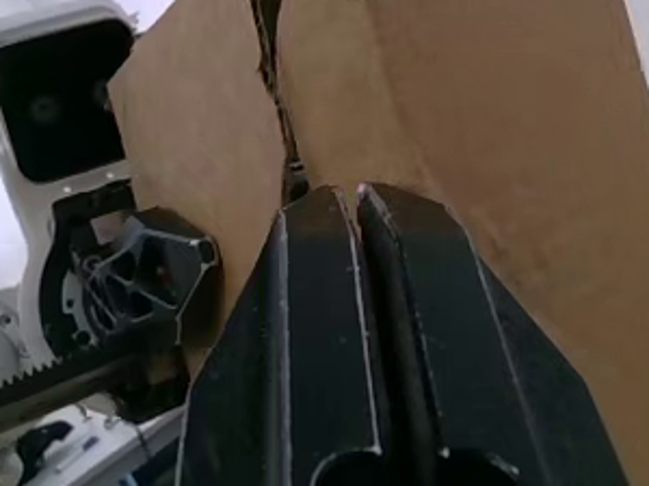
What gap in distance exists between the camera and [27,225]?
0.727 ft

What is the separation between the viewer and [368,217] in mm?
91

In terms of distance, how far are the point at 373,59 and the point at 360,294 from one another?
4.2 cm

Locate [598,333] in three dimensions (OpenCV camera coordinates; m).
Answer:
(0.038, 0.012, 0.121)

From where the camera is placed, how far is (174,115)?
5.70 inches

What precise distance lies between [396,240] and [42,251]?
0.534 ft

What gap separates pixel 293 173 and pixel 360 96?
0.050 feet

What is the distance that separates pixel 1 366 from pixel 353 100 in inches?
8.19

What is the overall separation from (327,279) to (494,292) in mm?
14

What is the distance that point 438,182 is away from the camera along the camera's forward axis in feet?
0.35

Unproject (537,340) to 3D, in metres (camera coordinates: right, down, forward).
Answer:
(0.017, 0.008, 0.070)

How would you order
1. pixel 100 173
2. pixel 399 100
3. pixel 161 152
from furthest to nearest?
pixel 100 173, pixel 161 152, pixel 399 100

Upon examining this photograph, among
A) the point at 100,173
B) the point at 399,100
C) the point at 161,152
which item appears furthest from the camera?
the point at 100,173

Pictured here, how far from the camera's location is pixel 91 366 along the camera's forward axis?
0.18m

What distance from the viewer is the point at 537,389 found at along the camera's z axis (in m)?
0.07

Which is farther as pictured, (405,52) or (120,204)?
(120,204)

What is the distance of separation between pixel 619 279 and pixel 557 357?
6.2cm

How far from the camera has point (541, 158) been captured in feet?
0.39

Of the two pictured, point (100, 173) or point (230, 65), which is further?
point (100, 173)

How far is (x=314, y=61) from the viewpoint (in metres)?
0.11

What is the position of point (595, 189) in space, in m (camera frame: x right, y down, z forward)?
(0.041, -0.008, 0.128)

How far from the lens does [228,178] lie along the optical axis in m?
0.13
